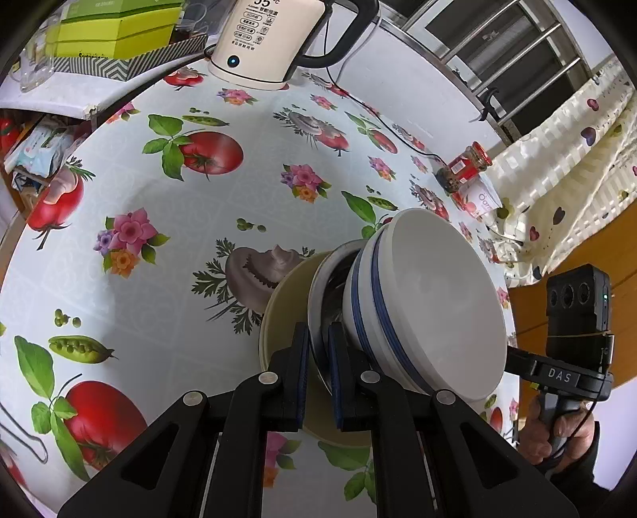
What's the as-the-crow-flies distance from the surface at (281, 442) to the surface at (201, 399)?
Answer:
Just about 10.8 centimetres.
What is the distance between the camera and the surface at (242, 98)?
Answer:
The surface at (242, 98) sits about 27.0 centimetres away.
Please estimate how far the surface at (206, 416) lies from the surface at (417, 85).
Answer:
About 76.7 centimetres apart.
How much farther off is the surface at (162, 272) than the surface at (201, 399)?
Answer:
8.2 centimetres behind.
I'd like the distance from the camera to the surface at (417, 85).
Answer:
I'd estimate 49.5 centimetres.
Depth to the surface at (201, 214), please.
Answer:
Maybe 17.8 centimetres.
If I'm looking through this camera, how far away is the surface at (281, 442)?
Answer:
13.8 centimetres.
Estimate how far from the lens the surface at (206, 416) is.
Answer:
The depth is 6.2 centimetres.
